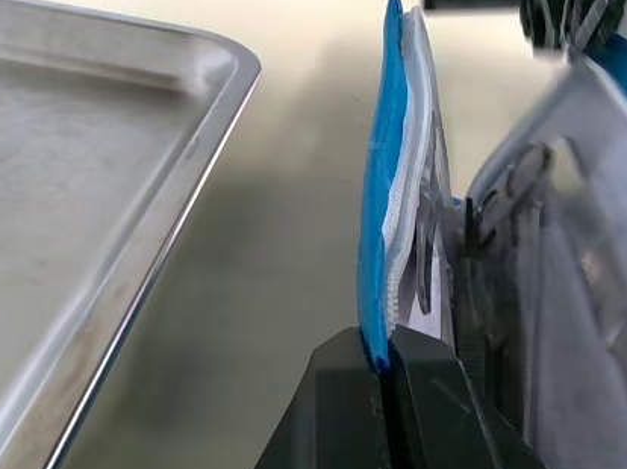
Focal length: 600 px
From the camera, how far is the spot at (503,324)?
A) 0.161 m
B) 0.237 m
A
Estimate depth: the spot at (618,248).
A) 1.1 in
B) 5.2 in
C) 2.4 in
B
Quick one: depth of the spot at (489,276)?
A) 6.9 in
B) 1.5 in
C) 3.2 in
A
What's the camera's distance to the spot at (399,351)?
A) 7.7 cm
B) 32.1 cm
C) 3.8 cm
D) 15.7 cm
A
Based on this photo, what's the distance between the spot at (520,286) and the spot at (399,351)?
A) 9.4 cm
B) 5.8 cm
A
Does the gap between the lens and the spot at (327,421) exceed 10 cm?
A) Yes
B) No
B
